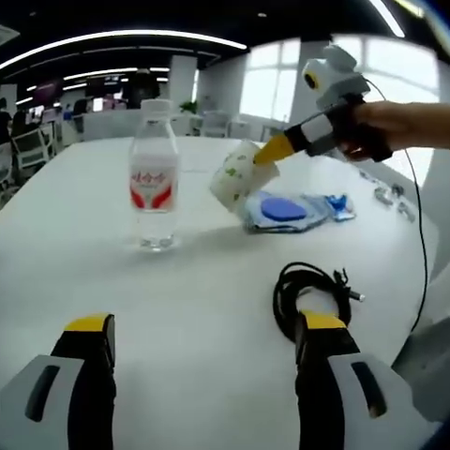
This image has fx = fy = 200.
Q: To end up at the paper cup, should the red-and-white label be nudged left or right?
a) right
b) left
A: a) right
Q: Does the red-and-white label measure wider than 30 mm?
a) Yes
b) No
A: a) Yes
